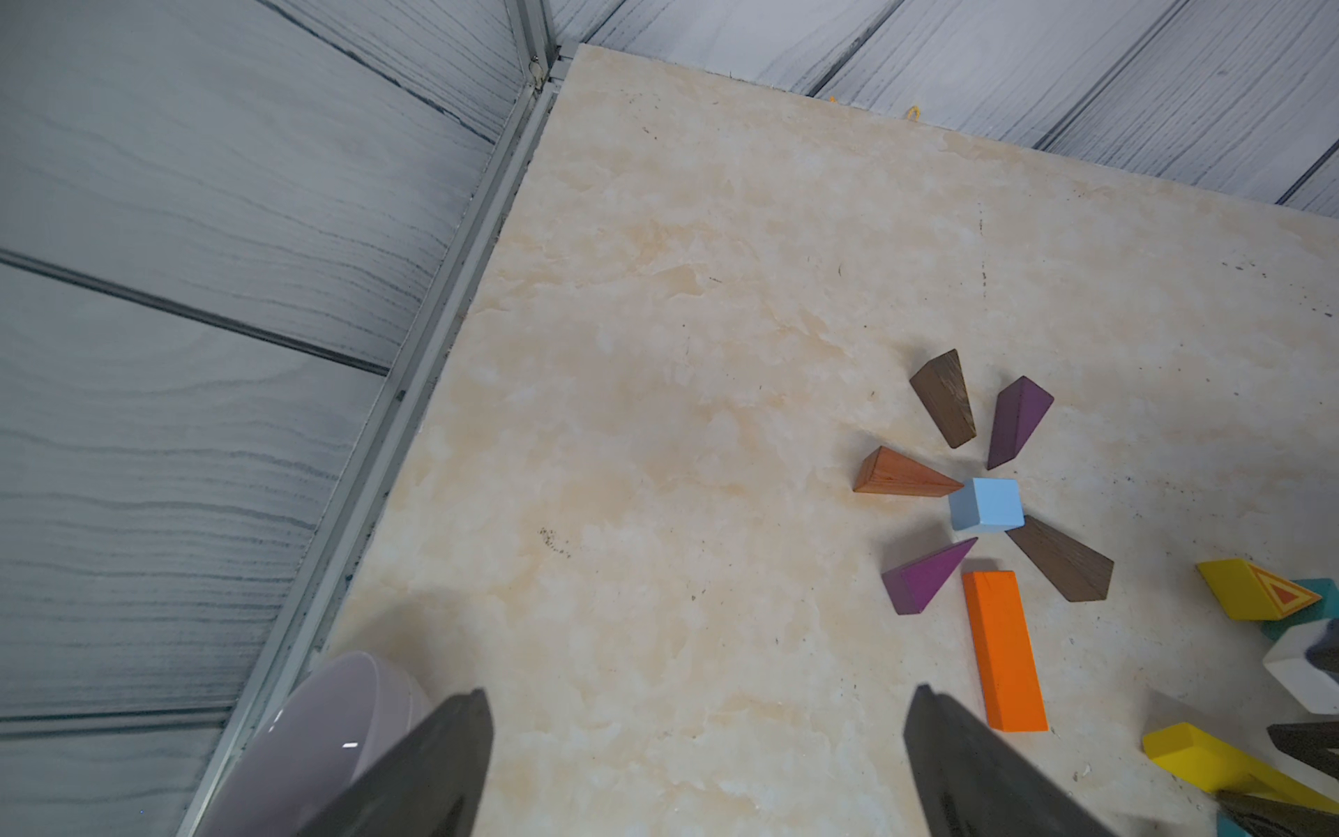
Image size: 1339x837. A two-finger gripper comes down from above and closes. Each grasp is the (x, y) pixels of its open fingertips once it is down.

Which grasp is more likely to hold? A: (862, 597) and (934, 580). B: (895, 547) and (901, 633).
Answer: B

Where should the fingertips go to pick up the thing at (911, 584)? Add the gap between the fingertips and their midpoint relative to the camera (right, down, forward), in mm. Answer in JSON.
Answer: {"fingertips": [[899, 543], [946, 594]], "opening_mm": 41, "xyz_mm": [157, 77, 311]}

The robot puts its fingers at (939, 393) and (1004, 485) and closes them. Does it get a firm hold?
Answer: No

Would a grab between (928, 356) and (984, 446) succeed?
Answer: No

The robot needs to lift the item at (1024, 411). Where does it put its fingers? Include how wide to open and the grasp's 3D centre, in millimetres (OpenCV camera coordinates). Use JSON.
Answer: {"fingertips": [[983, 421], [1038, 441]], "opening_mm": 42, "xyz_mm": [239, -9, 344]}

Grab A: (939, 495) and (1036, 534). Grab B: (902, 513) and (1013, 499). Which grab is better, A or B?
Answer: B

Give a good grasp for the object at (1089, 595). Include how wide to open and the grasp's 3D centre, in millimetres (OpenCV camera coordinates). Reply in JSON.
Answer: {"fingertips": [[944, 471], [994, 547]], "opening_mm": 56, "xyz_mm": [196, 41, 324]}

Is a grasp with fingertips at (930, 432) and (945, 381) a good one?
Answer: No

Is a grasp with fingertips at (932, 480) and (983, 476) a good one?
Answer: No

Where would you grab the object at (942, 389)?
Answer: [[930, 352], [960, 464]]

